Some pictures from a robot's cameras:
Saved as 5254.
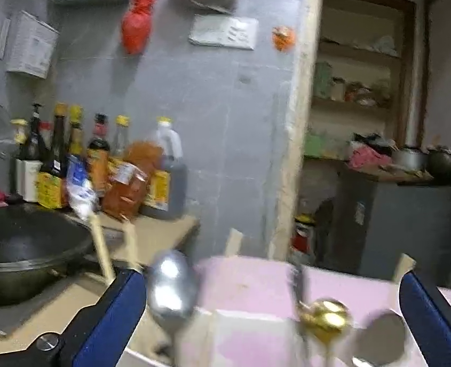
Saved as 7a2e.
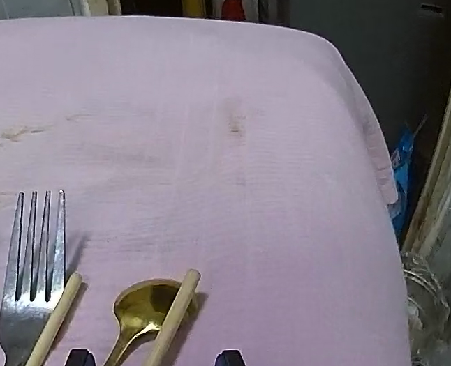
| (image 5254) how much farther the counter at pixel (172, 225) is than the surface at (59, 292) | 38.2 cm. |
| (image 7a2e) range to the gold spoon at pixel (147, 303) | 14.1 cm. |
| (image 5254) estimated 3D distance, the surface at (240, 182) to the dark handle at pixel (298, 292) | 67.7 cm. |
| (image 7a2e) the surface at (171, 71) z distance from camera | 30.4 cm. |
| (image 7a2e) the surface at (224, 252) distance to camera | 16.6 cm. |
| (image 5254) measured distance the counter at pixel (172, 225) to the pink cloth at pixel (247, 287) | 34.4 cm. |
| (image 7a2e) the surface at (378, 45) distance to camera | 107.5 cm. |
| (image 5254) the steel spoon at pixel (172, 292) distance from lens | 21.4 cm. |
